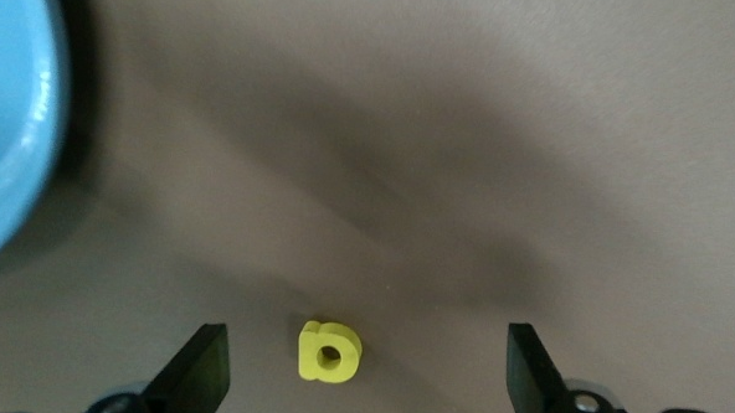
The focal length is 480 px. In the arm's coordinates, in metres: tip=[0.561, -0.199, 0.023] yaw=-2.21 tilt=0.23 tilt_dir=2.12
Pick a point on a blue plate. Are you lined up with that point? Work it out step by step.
Blue plate: pixel (18, 115)
Going straight down, the gripper lands at: (379, 282)
Offset right in the image: about -0.136 m
Offset up in the image: about 0.069 m
Image right, in the arm's axes = (cos(yaw), sin(yaw)) = (cos(-2.21), sin(-2.21)) = (-0.597, -0.803)
Image up, in the arm's axes = (-sin(yaw), cos(yaw)) = (0.803, -0.597)
Move = offset right * image right + offset up * image up = -0.136 * (-0.597, -0.803) + 0.069 * (0.803, -0.597) = (0.137, 0.068) m
New position = tip + move = (0.561, -0.199) + (0.137, 0.068) = (0.698, -0.131) m
Length of the move = sqrt(0.137^2 + 0.068^2) = 0.153 m
Lined up (within 0.02 m)? 0.153 >= 0.02, so no
